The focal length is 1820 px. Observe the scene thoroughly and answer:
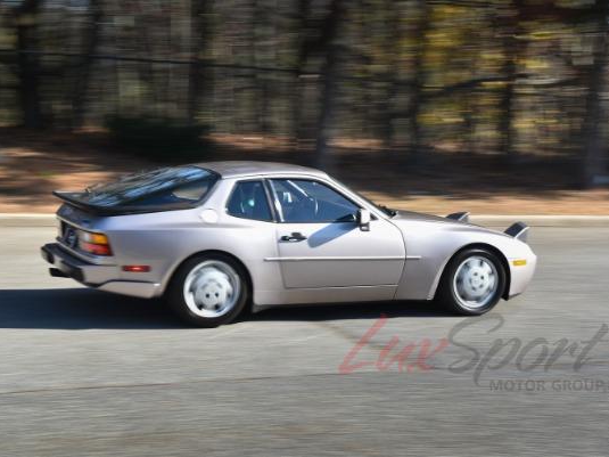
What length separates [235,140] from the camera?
36657 millimetres

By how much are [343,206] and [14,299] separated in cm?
315

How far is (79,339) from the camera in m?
13.5

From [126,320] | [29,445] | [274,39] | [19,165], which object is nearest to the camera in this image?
[29,445]

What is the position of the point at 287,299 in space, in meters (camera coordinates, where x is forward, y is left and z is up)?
(14.66, 0.14, -0.57)

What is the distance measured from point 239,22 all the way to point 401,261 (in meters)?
22.8

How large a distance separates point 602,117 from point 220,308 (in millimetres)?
21145

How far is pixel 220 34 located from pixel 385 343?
23931 millimetres

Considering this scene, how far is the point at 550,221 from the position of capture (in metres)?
27.3

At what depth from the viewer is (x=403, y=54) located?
117 ft

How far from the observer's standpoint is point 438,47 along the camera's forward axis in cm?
3544

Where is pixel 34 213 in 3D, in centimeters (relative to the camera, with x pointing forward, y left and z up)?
(2492, 370, 20)

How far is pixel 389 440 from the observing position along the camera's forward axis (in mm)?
9859

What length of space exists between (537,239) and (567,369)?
39.8 ft

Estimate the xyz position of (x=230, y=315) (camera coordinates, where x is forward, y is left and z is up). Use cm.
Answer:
(1428, 58, -68)

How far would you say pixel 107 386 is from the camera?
11331 millimetres

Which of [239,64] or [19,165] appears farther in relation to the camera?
[239,64]

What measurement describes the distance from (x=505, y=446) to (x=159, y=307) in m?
6.21

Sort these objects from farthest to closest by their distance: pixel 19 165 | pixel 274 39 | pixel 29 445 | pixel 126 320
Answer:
pixel 274 39 → pixel 19 165 → pixel 126 320 → pixel 29 445

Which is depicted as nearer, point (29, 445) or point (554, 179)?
point (29, 445)

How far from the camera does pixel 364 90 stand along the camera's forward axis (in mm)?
35622

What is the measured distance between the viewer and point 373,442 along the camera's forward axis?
9.76m
